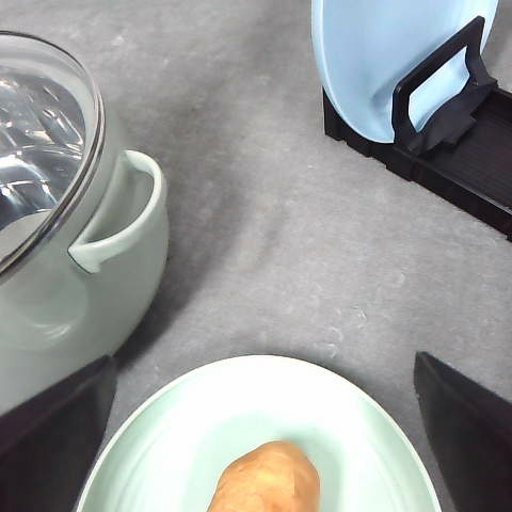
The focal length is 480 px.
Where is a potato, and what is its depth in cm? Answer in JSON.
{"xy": [273, 479], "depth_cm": 24.0}
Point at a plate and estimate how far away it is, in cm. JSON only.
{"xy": [164, 461], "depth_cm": 30.0}
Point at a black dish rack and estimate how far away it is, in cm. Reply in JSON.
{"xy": [498, 155], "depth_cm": 38.7}
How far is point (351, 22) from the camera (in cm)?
33.8
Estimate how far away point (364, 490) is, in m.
0.277
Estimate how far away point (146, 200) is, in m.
0.298
